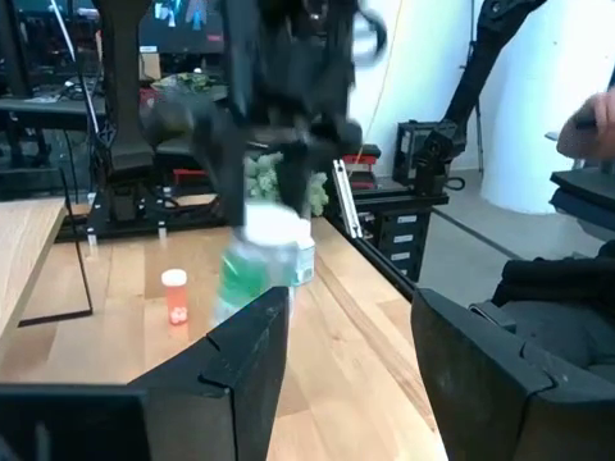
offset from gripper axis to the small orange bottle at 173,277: left: 7 inches and down: 6 inches
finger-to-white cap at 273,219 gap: 9 inches
